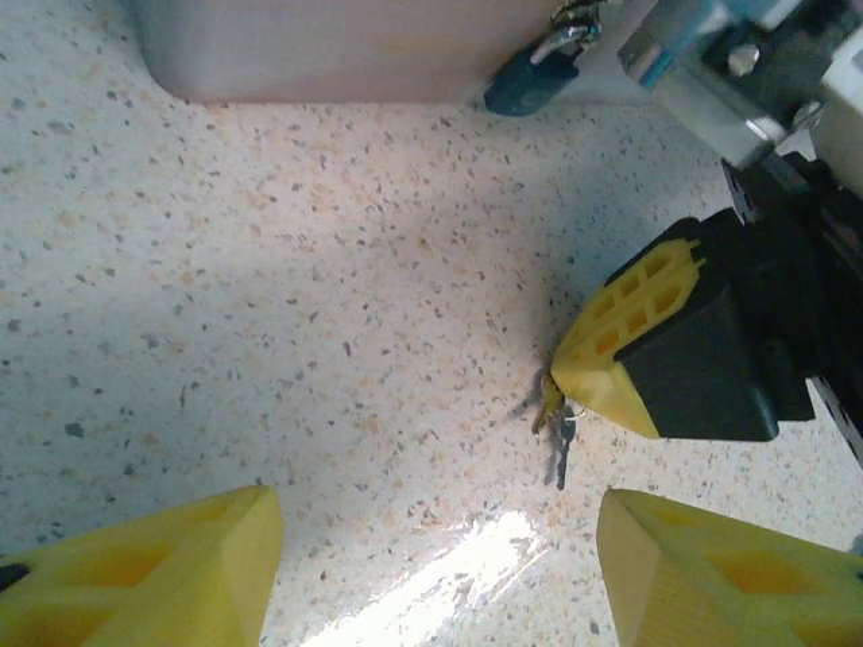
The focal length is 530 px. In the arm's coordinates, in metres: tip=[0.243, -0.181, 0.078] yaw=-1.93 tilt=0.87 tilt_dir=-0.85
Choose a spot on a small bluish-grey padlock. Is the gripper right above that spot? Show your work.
Small bluish-grey padlock: pixel (529, 81)
Going straight down, the gripper lands at: (324, 496)
Error right in the picture ≈ 0.052 m
Error up in the picture ≈ 0.135 m
Picture right, in the arm's axes = (cos(yaw), sin(yaw)) = (cos(-1.93), sin(-1.93)) = (-0.352, -0.936)
Picture up, in the arm's axes = (-sin(yaw), cos(yaw)) = (0.936, -0.352)
Move = error right × picture right + error up × picture up = 0.052 × (-0.352, -0.936) + 0.135 × (0.936, -0.352) = (0.108, -0.096) m
Target = tip + move = (0.243, -0.181) + (0.108, -0.096) = (0.351, -0.277) m
Length of the move = √(0.108² + (-0.096)²) = 0.144 m
Lined up (within 0.02 m)? 0.144 ≥ 0.02, so no
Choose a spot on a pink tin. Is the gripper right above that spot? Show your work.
Pink tin: pixel (339, 46)
Going straight down, the gripper lands at: (324, 496)
Error right in the picture ≈ -0.014 m (as if seen from straight overhead; perspective puts the point's pixel right of the landing spot)
Error up in the picture ≈ 0.123 m
Picture right, in the arm's axes = (cos(yaw), sin(yaw)) = (cos(-1.93), sin(-1.93)) = (-0.352, -0.936)
Picture up, in the arm's axes = (-sin(yaw), cos(yaw)) = (0.936, -0.352)
Move = error right × picture right + error up × picture up = -0.014 × (-0.352, -0.936) + 0.123 × (0.936, -0.352) = (0.120, -0.030) m
Target = tip + move = (0.243, -0.181) + (0.120, -0.030) = (0.363, -0.211) m
Length of the move = √(0.120² + (-0.030)²) = 0.124 m
Lined up (within 0.02 m)? 0.124 ≥ 0.02, so no
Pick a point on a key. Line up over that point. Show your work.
Key: pixel (560, 429)
Going straight down, the gripper lands at: (324, 496)
Error right in the picture ≈ 0.088 m
Error up in the picture ≈ 0.021 m
Picture right, in the arm's axes = (cos(yaw), sin(yaw)) = (cos(-1.93), sin(-1.93)) = (-0.352, -0.936)
Picture up, in the arm's axes = (-sin(yaw), cos(yaw)) = (0.936, -0.352)
Move = error right × picture right + error up × picture up = 0.088 × (-0.352, -0.936) + 0.021 × (0.936, -0.352) = (-0.011, -0.090) m
Target = tip + move = (0.243, -0.181) + (-0.011, -0.090) = (0.232, -0.271) m
Length of the move = √((-0.011)² + (-0.090)²) = 0.091 m
Already lined up (within 0.02 m)? 0.091 ≥ 0.02, so no
